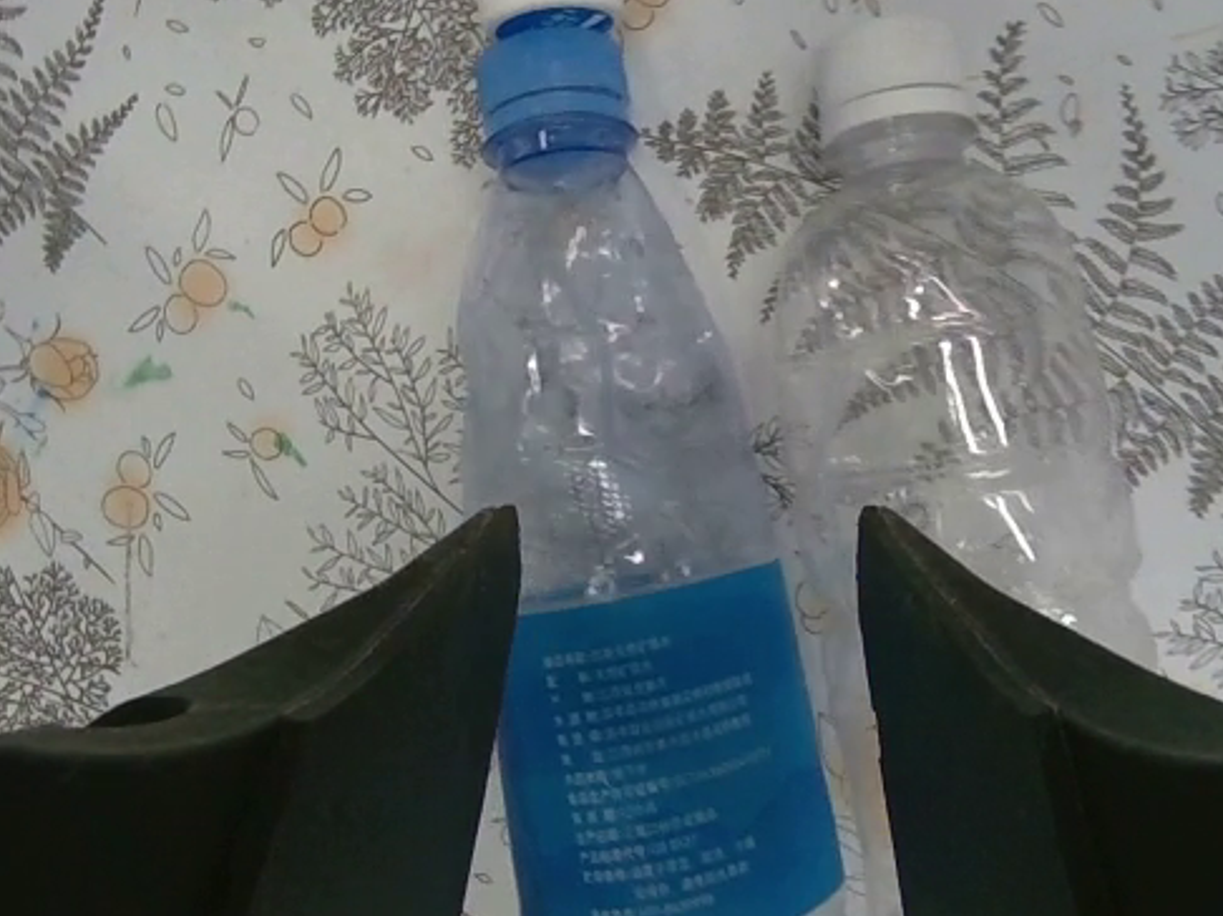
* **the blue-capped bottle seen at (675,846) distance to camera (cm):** 17
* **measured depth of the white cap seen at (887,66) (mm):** 191
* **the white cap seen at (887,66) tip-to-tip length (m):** 0.03
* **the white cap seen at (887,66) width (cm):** 2
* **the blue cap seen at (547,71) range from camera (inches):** 8
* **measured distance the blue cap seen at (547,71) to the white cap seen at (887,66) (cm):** 7
